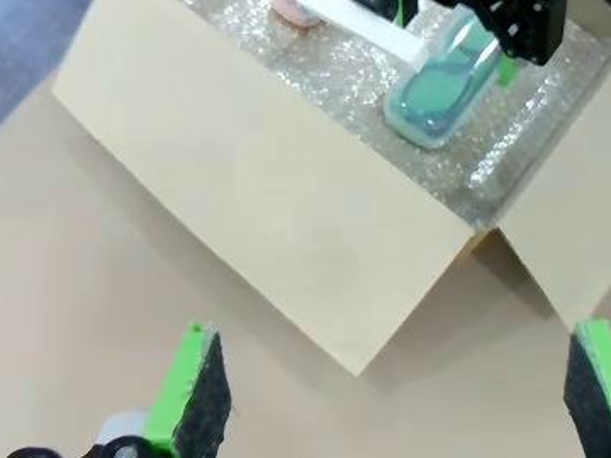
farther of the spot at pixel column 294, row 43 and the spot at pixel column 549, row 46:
the spot at pixel column 294, row 43
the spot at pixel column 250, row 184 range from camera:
41.4 cm
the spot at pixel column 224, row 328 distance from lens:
45.3 cm
